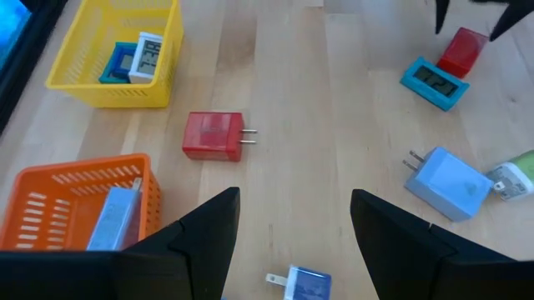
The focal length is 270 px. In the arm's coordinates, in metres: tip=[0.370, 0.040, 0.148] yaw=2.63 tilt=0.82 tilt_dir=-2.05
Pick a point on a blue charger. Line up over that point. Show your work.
Blue charger: pixel (445, 182)
Spot straight below the gripper: (287, 250)
Gap right in the picture: about 0.143 m
Gap up in the picture: about 0.053 m
Picture right, in the arm's axes = (cos(yaw), sin(yaw)) = (cos(2.63), sin(2.63)) = (-0.872, 0.490)
Picture up, in the arm's axes = (-sin(yaw), cos(yaw)) = (-0.490, -0.872)
Move = gap right * picture right + gap up * picture up = 0.143 * (-0.872, 0.490) + 0.053 * (-0.490, -0.872) = (-0.151, 0.024) m
Goal = tip + move = (0.370, 0.040) + (-0.151, 0.024) = (0.219, 0.064) m
Distance to move = sqrt((-0.151)^2 + 0.024^2) = 0.153 m
Lined up already (within 0.02 m)? 0.153 >= 0.02, so no
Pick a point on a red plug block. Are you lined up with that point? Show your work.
Red plug block: pixel (464, 49)
Spot straight below the gripper: (287, 250)
Gap right in the picture: about 0.215 m
Gap up in the picture: about 0.220 m
Picture right, in the arm's axes = (cos(yaw), sin(yaw)) = (cos(2.63), sin(2.63)) = (-0.872, 0.490)
Picture up, in the arm's axes = (-sin(yaw), cos(yaw)) = (-0.490, -0.872)
Move = gap right * picture right + gap up * picture up = 0.215 * (-0.872, 0.490) + 0.220 * (-0.490, -0.872) = (-0.295, -0.086) m
Goal = tip + move = (0.370, 0.040) + (-0.295, -0.086) = (0.075, -0.046) m
Distance to move = sqrt((-0.295)^2 + (-0.086)^2) = 0.307 m
Lined up (within 0.02 m)? 0.307 >= 0.02, so no
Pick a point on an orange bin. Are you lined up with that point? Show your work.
Orange bin: pixel (60, 191)
Spot straight below the gripper: (287, 250)
Gap right in the picture: about -0.212 m
Gap up in the picture: about 0.048 m
Picture right, in the arm's axes = (cos(yaw), sin(yaw)) = (cos(2.63), sin(2.63)) = (-0.872, 0.490)
Picture up, in the arm's axes = (-sin(yaw), cos(yaw)) = (-0.490, -0.872)
Move = gap right * picture right + gap up * picture up = -0.212 * (-0.872, 0.490) + 0.048 * (-0.490, -0.872) = (0.161, -0.146) m
Goal = tip + move = (0.370, 0.040) + (0.161, -0.146) = (0.531, -0.106) m
Distance to move = sqrt(0.161^2 + (-0.146)^2) = 0.217 m
Lined up (within 0.02 m)? 0.217 >= 0.02, so no
